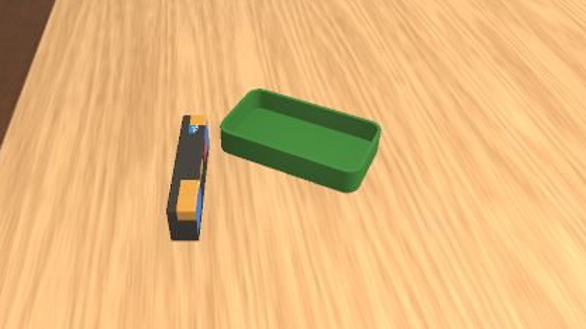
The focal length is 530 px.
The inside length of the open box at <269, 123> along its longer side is 8.2 cm.
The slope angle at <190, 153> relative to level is 0 degrees.
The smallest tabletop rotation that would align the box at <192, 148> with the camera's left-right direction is 87 degrees.
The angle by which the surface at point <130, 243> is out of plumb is 90 degrees.
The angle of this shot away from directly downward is 47 degrees.
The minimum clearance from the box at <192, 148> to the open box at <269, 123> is 0.7 cm.
